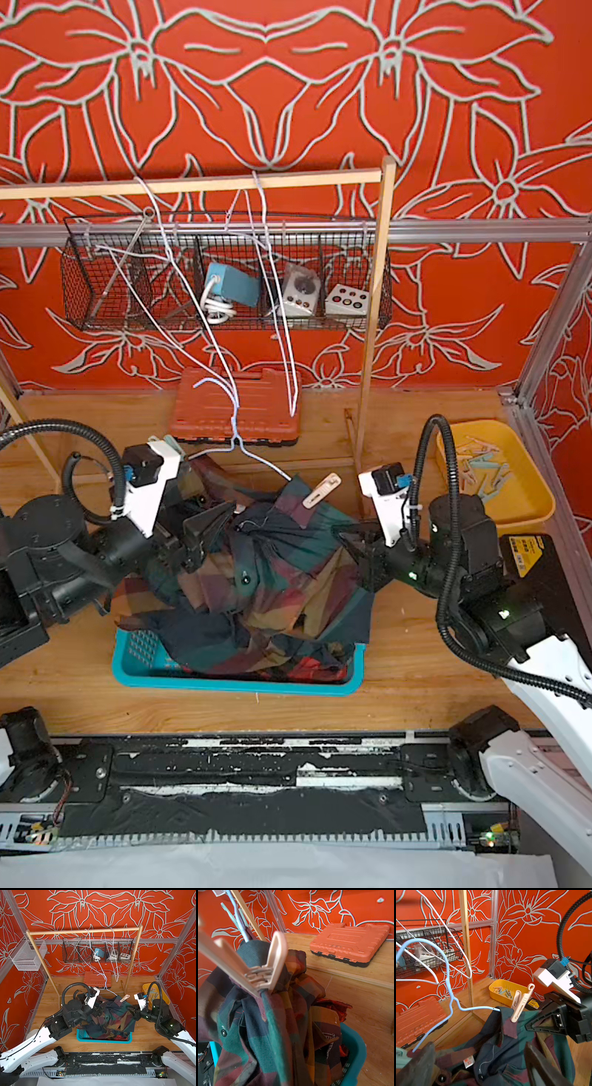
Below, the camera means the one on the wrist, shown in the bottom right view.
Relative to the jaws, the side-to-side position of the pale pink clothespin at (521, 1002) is 8 cm to the right.
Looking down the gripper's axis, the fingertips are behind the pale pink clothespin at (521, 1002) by 11 cm.
